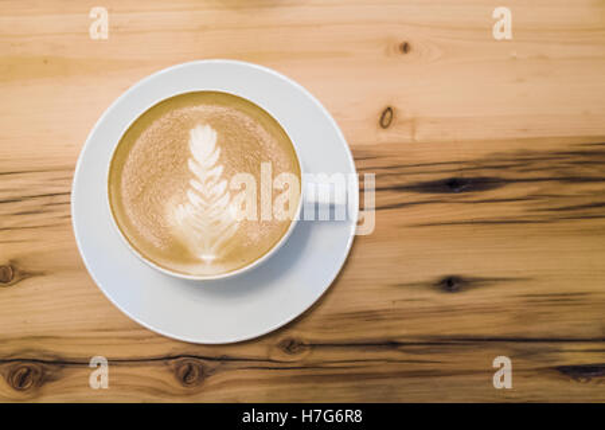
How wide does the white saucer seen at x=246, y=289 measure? ~15.3 centimeters
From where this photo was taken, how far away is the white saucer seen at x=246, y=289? ~34.5 centimeters
